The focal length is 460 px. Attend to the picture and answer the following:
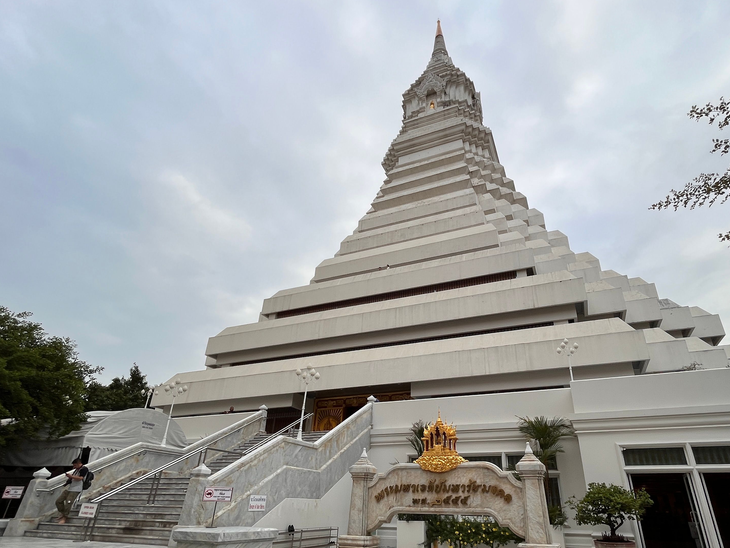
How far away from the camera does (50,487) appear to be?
12426 millimetres

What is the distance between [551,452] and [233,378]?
54.6ft

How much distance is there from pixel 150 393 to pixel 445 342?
1609 centimetres

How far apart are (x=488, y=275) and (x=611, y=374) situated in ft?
27.9

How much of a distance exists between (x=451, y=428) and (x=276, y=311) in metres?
19.9

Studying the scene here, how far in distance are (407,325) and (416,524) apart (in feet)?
36.5

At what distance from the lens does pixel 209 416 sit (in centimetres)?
2077

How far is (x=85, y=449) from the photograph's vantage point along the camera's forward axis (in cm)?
1637

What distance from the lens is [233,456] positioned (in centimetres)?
1535

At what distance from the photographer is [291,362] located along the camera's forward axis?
23.6m

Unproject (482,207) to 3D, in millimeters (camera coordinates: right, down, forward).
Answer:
(8202, -4469, 31129)

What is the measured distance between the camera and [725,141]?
7054mm

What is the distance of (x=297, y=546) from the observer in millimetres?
11287

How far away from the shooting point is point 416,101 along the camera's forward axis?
47633 mm

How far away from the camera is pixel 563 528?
11.4 meters

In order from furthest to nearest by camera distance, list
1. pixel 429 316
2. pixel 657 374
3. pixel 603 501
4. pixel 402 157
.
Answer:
pixel 402 157
pixel 429 316
pixel 657 374
pixel 603 501

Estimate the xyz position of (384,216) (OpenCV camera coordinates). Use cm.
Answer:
(162, -407, 3353)

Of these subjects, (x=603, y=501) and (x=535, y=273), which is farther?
(x=535, y=273)

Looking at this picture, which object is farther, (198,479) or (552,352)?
(552,352)

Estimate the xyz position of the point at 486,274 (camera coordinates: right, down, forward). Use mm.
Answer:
(6494, 52, 23591)

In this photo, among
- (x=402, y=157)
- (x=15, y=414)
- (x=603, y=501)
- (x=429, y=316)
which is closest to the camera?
(x=603, y=501)

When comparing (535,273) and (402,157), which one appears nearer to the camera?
(535,273)

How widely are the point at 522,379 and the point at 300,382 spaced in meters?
10.3
